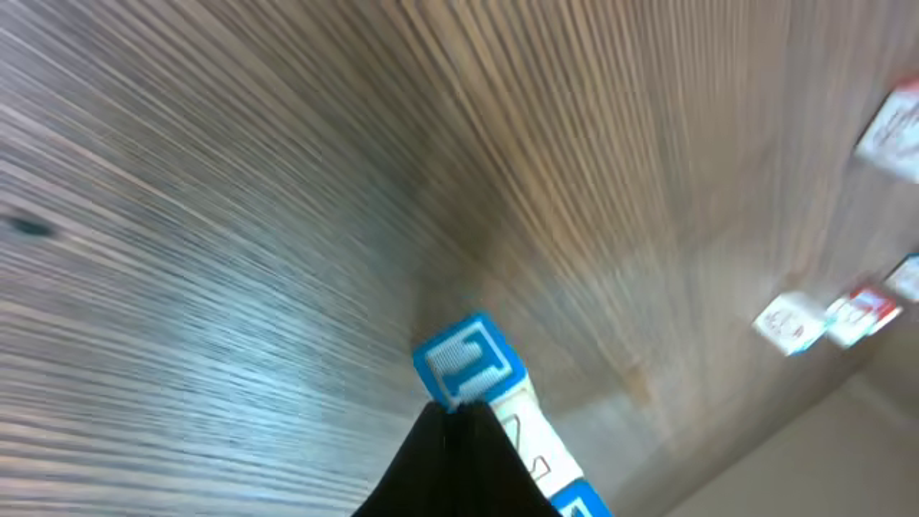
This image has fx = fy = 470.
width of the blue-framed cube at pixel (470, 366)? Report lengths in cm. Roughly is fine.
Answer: Around 3 centimetres across.
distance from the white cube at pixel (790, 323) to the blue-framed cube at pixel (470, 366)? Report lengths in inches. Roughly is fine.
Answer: approx 11 inches
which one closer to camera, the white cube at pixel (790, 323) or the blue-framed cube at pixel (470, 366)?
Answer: The blue-framed cube is the nearer one.
